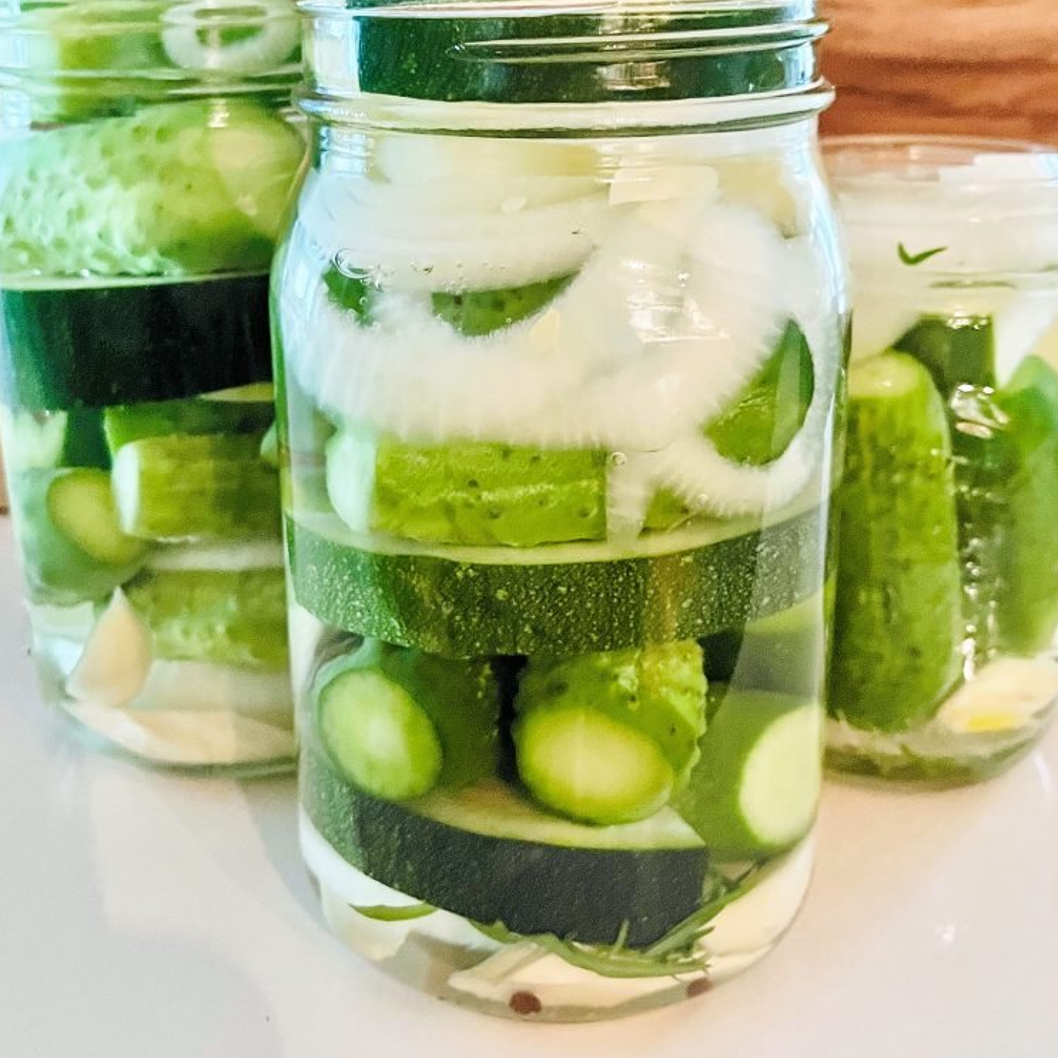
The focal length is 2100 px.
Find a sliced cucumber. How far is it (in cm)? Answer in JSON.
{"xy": [549, 586], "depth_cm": 34.8}
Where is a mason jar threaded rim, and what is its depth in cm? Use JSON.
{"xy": [562, 47], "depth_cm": 33.1}
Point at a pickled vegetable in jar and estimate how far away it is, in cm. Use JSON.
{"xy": [558, 476], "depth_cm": 34.4}
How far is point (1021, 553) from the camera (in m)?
0.42
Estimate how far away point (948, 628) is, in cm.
42.3
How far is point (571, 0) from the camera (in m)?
0.33
